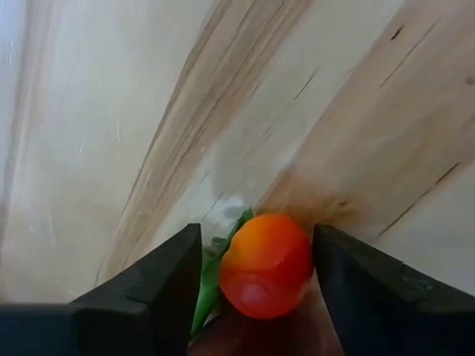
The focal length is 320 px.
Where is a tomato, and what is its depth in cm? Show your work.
Position in the image: (267, 260)
Edge pixels: (244, 314), (291, 219)
Apparent span = sqrt((291 - 244)^2 + (314 - 219)^2) = 106 px
Real span: about 3.4 cm
Depth = focal length * real span / apparent span = 320 * 3.4 / 106 = 10.3 cm
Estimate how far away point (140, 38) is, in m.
0.099
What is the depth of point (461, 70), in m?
0.081
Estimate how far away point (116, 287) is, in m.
0.064
